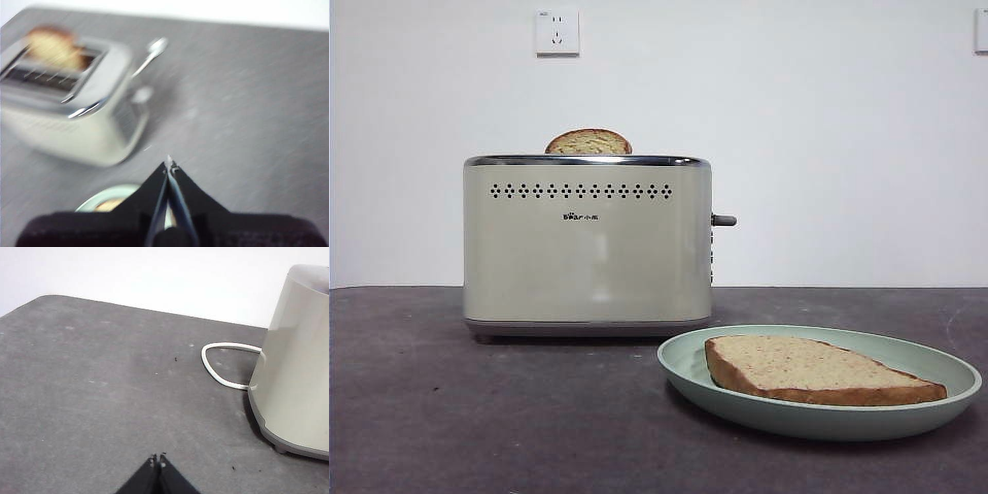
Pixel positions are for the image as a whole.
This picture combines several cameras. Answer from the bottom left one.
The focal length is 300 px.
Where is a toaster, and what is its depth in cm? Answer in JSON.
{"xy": [318, 364], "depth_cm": 27.5}
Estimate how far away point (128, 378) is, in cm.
43.7
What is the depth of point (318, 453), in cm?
31.3
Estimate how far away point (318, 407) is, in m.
0.291
